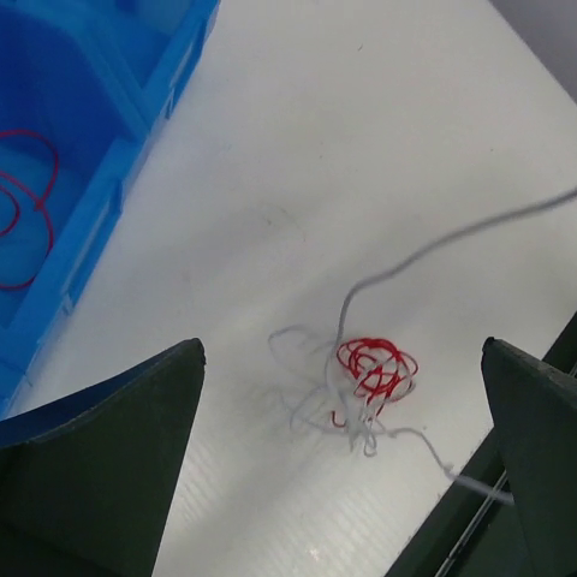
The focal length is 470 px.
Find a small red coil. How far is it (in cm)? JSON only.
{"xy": [382, 369], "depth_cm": 34.8}
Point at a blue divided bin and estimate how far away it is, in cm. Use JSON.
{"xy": [46, 69], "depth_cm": 23.4}
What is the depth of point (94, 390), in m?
0.101
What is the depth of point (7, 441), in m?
0.070
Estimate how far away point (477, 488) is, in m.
0.348
